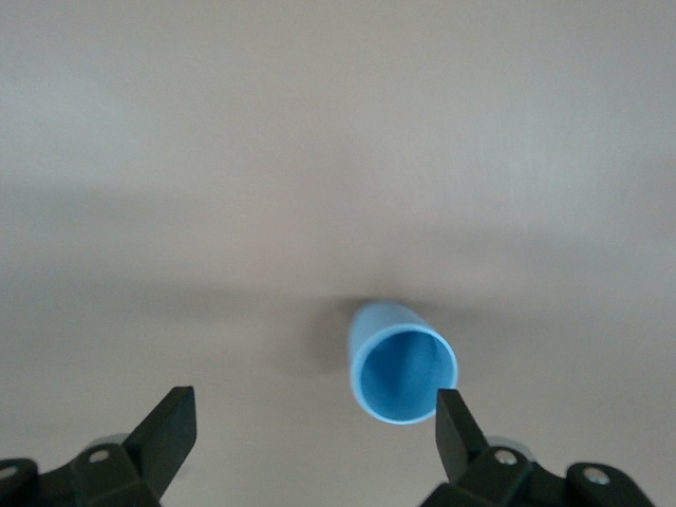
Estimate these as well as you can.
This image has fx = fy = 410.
Depth-wise, along the approach, the cup lies in front of the fingers by 19.6 cm.
Lining my fingers up with the cup takes a sideways move of 6.5 cm to the right.
